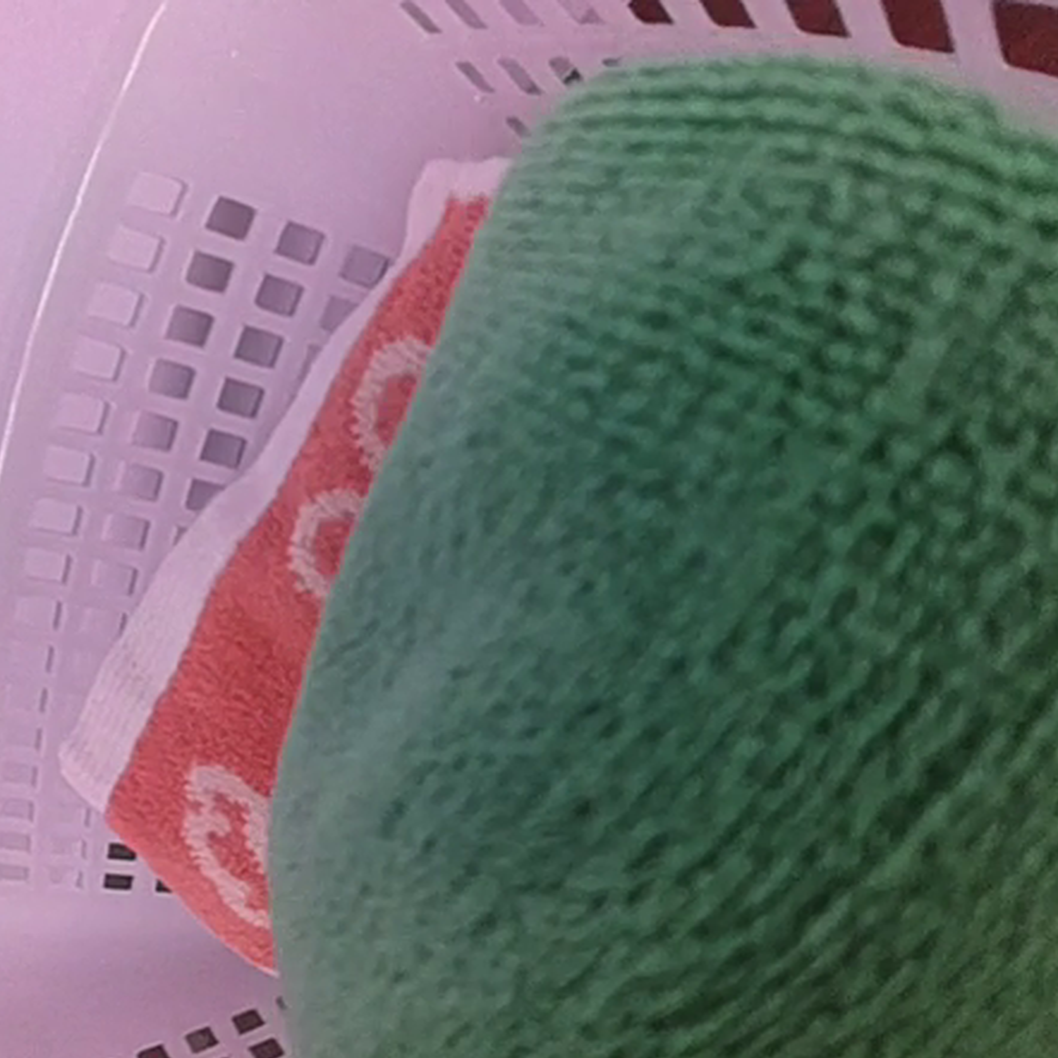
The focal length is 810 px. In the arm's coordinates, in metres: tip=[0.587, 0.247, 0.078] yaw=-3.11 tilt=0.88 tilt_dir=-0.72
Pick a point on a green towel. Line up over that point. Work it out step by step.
Green towel: at (798, 752)
Where the gripper would land: (566, 1004)
Offset right in the picture ≈ 0.041 m
Offset up in the picture ≈ 0.036 m
Picture right, in the arm's axes = (cos(yaw), sin(yaw)) = (cos(-3.11), sin(-3.11)) = (-1.000, -0.032)
Picture up, in the arm's axes = (-sin(yaw), cos(yaw)) = (0.032, -1.000)
Move = offset right · picture right + offset up · picture up = 0.041 · (-1.000, -0.032) + 0.036 · (0.032, -1.000) = (-0.040, -0.037) m
Goal = tip + move = (0.587, 0.247) + (-0.040, -0.037) = (0.547, 0.210) m
Distance to move = √((-0.040)² + (-0.037)²) = 0.054 m
Lined up before the move (within 0.02 m)? 0.054 ≥ 0.02, so no
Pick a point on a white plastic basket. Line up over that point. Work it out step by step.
White plastic basket: at (266, 142)
Where the gripper would land: (566, 1004)
Offset right in the picture ≈ -0.040 m
Offset up in the picture ≈ 0.128 m
Picture right, in the arm's axes = (cos(yaw), sin(yaw)) = (cos(-3.11), sin(-3.11)) = (-1.000, -0.032)
Picture up, in the arm's axes = (-sin(yaw), cos(yaw)) = (0.032, -1.000)
Move = offset right · picture right + offset up · picture up = -0.040 · (-1.000, -0.032) + 0.128 · (0.032, -1.000) = (0.044, -0.127) m
Goal = tip + move = (0.587, 0.247) + (0.044, -0.127) = (0.631, 0.120) m
Distance to move = √(0.044² + (-0.127)²) = 0.134 m
Lined up before the move (within 0.02 m)? 0.134 ≥ 0.02, so no
